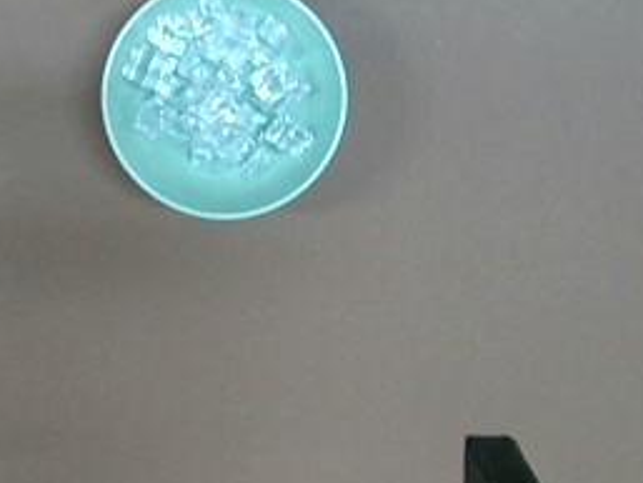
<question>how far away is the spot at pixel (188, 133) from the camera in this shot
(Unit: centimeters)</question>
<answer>Somewhere near 55.9 centimeters.</answer>
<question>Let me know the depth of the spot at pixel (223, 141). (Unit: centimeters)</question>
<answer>Estimated at 56.2 centimeters.</answer>
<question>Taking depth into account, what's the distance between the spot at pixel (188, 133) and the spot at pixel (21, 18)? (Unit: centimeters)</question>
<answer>Around 12.2 centimeters.</answer>
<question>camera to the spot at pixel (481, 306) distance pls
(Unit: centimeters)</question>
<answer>It's roughly 62.4 centimeters from the lens.</answer>
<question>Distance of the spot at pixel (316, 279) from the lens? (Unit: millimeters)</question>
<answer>About 611 millimeters from the camera.</answer>
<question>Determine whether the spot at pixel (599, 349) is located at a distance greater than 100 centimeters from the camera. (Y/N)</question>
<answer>N</answer>
